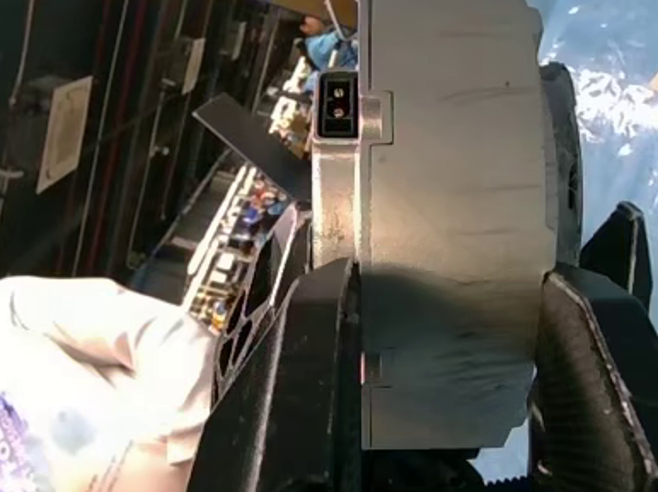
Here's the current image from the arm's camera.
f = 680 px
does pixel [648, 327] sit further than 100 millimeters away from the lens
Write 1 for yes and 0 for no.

0

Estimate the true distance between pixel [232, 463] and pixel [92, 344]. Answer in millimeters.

877 millimeters.

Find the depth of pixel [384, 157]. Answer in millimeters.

94 millimeters.

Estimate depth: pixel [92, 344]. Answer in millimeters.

885 millimeters.

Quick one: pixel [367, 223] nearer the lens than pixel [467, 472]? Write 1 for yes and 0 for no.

1

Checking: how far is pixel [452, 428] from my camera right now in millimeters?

110 millimeters.

